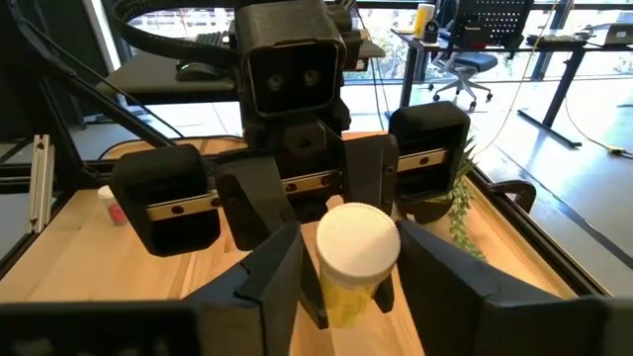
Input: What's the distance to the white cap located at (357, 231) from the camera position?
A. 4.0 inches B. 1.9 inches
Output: A.
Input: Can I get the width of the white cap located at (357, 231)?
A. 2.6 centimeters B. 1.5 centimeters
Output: A.
